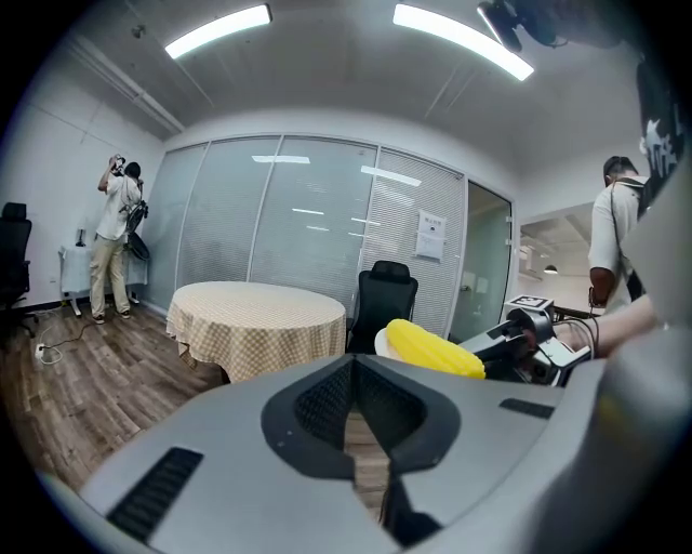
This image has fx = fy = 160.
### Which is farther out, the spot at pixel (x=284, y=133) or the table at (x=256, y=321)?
the spot at pixel (x=284, y=133)

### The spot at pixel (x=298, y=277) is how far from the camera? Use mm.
1532 mm

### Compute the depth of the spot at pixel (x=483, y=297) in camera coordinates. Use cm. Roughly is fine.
171 cm

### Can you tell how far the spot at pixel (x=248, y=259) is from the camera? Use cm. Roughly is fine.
150 cm

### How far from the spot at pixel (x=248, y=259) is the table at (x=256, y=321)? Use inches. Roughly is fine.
48 in

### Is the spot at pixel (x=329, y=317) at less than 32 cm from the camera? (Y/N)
N

